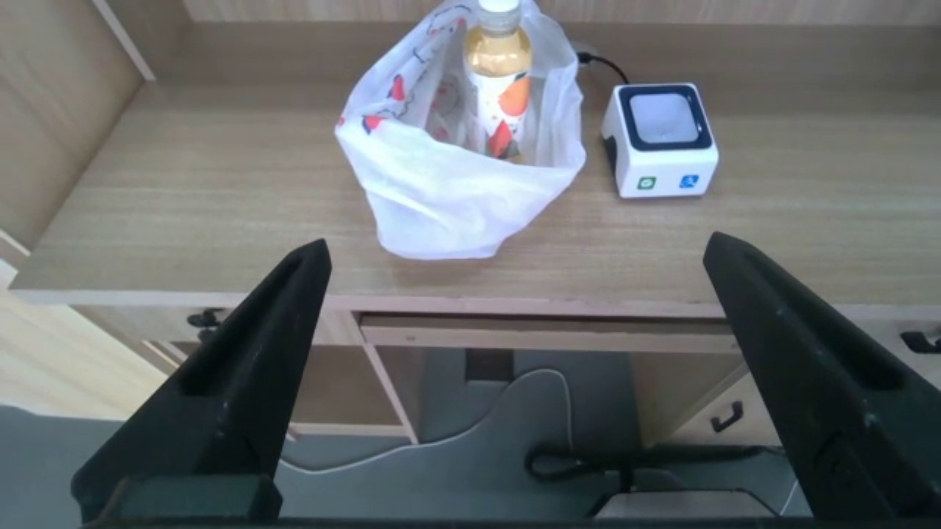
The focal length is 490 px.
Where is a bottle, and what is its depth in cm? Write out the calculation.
Pixel: (497, 50)
Edges: (468, 81), (528, 81)
Span in the image = 528 - 468 = 60 px
Actual span ≈ 5.8 cm
Distance from the camera = focal length · actual span / span in the image = 490 · 5.8 / 60 = 47.4 cm
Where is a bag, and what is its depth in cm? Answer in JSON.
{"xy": [456, 199], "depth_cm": 43.3}
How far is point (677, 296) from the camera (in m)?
0.463
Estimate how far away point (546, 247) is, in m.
0.496
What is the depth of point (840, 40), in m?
0.694
